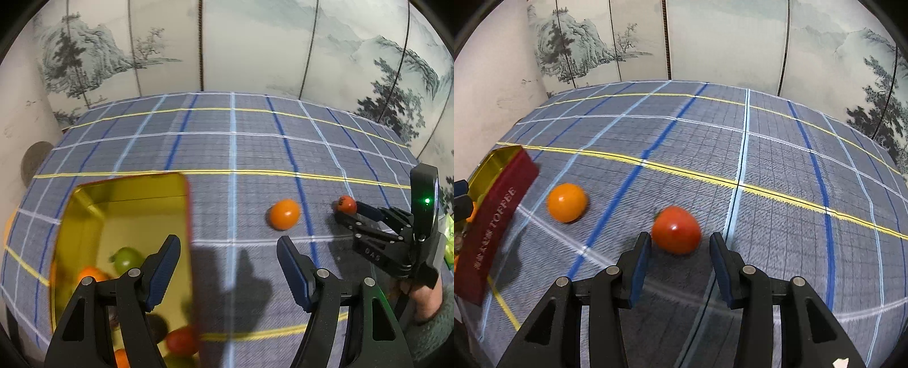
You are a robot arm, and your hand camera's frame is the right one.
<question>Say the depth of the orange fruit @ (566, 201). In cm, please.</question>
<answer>About 12.6 centimetres.</answer>
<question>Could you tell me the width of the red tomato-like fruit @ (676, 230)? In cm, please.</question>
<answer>About 3.3 centimetres.</answer>
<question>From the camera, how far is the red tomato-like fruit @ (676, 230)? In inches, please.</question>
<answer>About 4.2 inches.</answer>
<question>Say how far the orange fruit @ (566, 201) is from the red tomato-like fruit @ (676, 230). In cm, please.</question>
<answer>About 9.6 centimetres.</answer>
